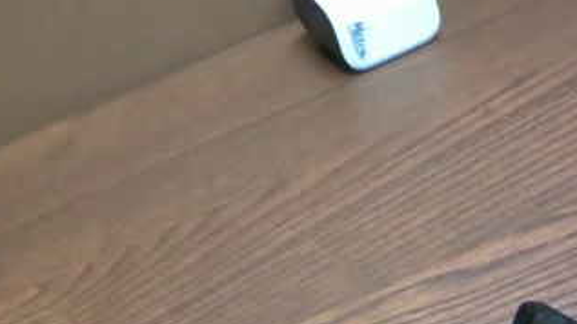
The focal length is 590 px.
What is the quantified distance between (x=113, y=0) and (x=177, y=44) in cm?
8.2

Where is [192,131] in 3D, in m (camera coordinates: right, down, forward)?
(-0.085, -0.026, 0.506)

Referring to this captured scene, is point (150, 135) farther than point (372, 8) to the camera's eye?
Yes

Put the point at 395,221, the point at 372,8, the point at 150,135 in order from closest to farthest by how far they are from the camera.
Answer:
the point at 395,221 → the point at 372,8 → the point at 150,135

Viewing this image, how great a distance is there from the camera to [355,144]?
0.43m

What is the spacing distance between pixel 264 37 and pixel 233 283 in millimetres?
343

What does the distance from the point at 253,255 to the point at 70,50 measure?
351mm

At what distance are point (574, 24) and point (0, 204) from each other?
0.49 meters

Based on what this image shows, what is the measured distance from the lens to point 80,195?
0.47 meters

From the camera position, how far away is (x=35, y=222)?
1.486 feet

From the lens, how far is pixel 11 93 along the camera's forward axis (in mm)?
589

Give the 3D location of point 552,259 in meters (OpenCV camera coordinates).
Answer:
(0.124, 0.046, 0.312)

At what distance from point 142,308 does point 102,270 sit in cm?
5.4

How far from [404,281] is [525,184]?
0.09 m

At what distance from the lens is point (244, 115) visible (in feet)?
1.65

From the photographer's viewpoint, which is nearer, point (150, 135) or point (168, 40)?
point (150, 135)

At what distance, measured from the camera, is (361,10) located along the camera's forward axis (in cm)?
48.2

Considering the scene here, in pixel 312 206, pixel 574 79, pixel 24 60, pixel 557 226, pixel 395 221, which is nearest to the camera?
pixel 557 226

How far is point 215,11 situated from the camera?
0.62m

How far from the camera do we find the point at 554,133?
0.39 m

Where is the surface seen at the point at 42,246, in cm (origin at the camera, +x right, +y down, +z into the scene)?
(-18.5, 6.4, 42.5)

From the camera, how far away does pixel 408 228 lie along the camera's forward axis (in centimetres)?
35.1

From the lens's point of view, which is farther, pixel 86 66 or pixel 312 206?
pixel 86 66
